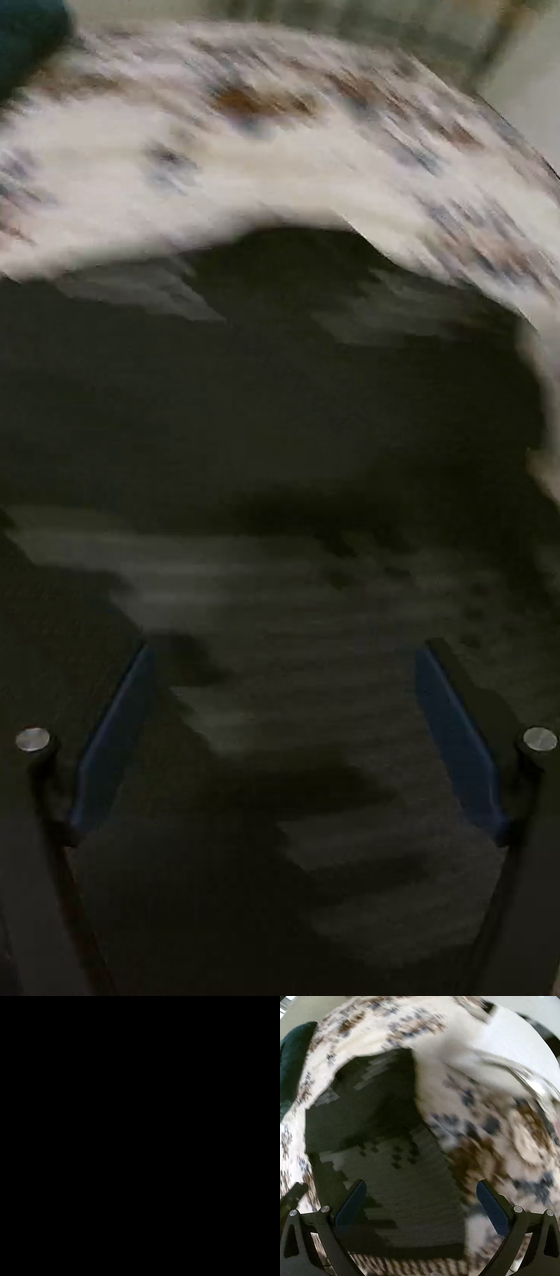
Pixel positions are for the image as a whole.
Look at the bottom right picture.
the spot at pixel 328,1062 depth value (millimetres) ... 434
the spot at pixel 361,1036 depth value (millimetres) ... 397
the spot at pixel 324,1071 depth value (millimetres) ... 436
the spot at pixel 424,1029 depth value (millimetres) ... 340
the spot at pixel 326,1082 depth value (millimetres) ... 422
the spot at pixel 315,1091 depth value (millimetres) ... 438
